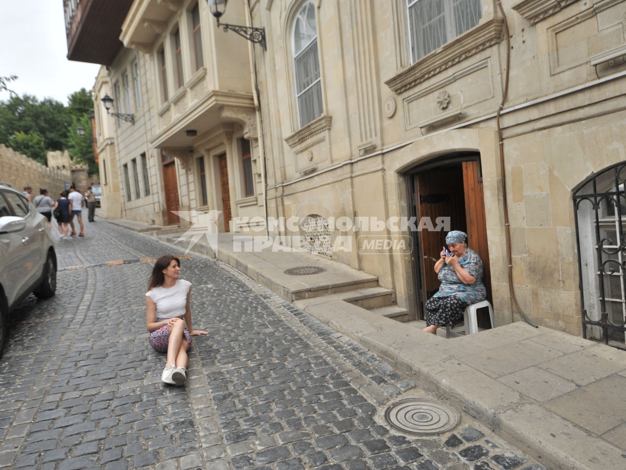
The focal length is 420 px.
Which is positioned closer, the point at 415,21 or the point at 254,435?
the point at 254,435

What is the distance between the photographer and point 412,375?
380 centimetres

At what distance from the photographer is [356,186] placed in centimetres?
778

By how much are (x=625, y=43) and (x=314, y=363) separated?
3.98 metres

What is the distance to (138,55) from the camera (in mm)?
18323

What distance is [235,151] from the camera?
42.9ft

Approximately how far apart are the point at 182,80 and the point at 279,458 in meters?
14.0

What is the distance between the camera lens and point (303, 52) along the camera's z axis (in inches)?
364

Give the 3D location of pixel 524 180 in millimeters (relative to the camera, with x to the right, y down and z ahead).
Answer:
(2346, -608, 4729)

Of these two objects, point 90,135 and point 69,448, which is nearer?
point 69,448

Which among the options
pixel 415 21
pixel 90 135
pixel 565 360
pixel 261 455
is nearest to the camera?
pixel 261 455

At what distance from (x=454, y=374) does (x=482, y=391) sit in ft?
1.06

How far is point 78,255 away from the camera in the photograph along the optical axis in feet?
38.1

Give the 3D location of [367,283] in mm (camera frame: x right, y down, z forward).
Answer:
(924, 818, 7212)

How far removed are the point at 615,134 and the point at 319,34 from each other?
610cm

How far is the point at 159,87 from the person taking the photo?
15.9 metres

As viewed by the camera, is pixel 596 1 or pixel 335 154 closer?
pixel 596 1

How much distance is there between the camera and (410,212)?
6.85 meters

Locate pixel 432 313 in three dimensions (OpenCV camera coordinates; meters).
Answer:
(1.52, 0.99, 5.42)

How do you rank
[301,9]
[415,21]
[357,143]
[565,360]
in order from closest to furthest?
[565,360] < [415,21] < [357,143] < [301,9]

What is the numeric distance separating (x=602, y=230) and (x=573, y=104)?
1276mm

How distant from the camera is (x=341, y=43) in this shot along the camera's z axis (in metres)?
7.81

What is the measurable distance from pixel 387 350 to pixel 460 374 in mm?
805
